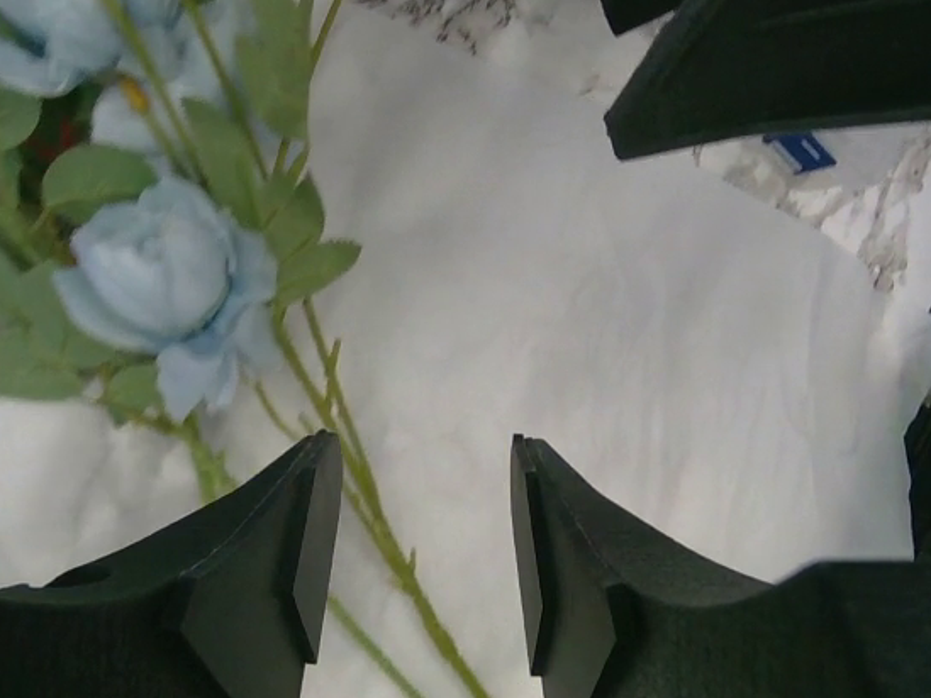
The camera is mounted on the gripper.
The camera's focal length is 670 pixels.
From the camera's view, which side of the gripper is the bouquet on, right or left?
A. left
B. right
A. left
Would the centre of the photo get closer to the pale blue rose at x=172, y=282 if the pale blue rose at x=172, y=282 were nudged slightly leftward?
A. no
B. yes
A. no
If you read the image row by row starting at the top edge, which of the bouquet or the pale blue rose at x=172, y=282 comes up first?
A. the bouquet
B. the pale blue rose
A. the bouquet
